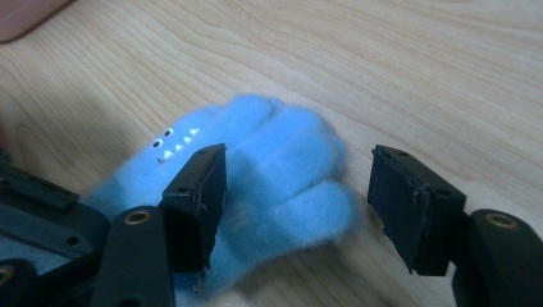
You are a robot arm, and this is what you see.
closer to camera: pixel 91,174 or the glove at 282,166?
=> glove at 282,166
Work out how far pixel 73,132 is from the glove at 282,166. (in millimeters) Number only.
=> 132
I'd like to know how much farther pixel 73,132 is than pixel 31,212 from where the camera is. (in millimeters) Number only.
=> 75
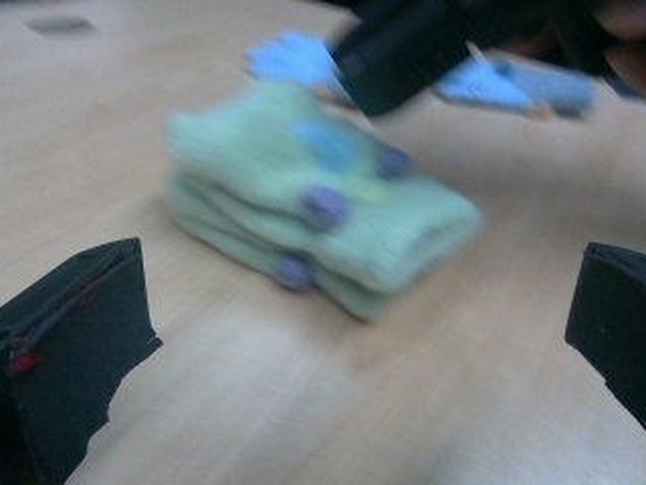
closer to camera: pixel 608,120 or the green glove at 313,203?
=> green glove at 313,203
Work out how far pixel 114,342 is from pixel 43,227. (in millimeters) Number only.
=> 137
I'd like to know how much farther pixel 632,192 is than pixel 43,227 from where the camera is. (in millimeters) Number only.
=> 59
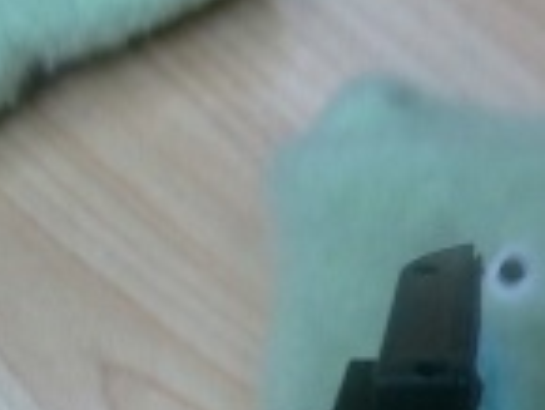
closer to camera: pixel 159,201 or pixel 501,250?
=> pixel 501,250
Work out how far pixel 501,24 is from pixel 219,265. (in millimeters) Number only.
=> 79
